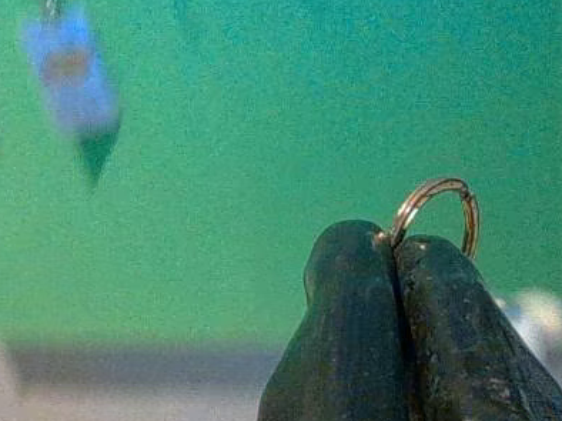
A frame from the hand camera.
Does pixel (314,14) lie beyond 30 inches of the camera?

nope

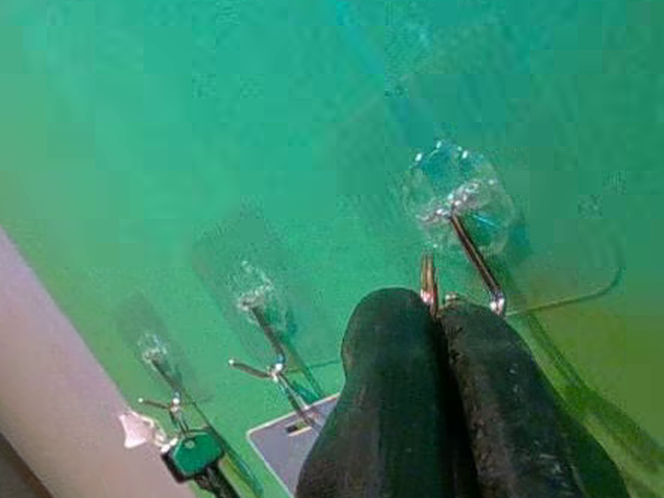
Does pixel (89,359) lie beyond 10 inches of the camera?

yep

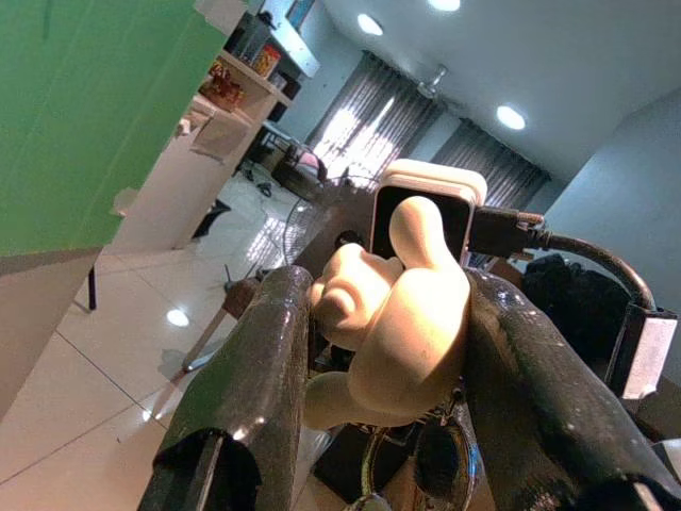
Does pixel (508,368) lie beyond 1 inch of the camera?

yep

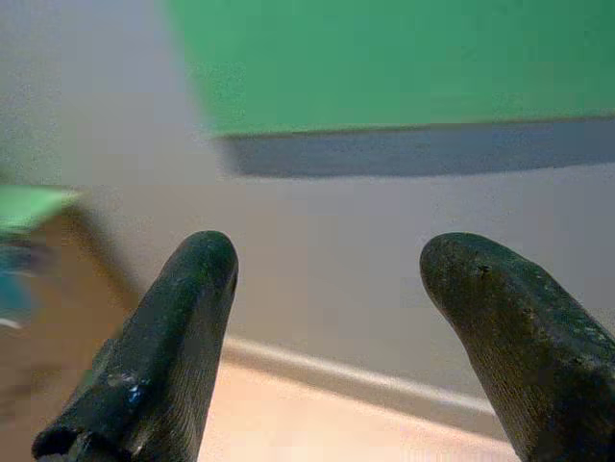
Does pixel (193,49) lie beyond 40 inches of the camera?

nope

